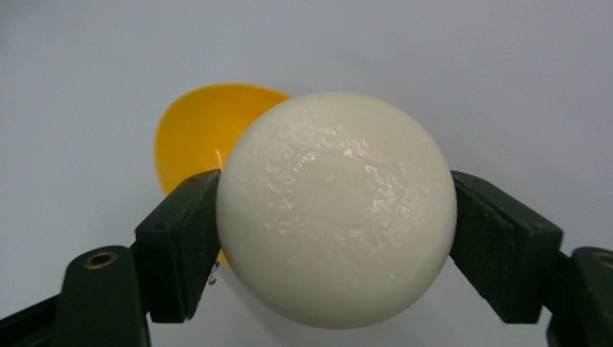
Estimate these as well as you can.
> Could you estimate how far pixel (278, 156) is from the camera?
3.1 inches
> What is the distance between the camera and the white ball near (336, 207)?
3.0 inches
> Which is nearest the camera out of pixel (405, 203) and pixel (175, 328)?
pixel (405, 203)
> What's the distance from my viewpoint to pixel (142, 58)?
9.4 inches
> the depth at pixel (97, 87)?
9.3 inches
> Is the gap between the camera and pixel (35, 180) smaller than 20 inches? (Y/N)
Y
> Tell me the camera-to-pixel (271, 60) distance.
8.8 inches
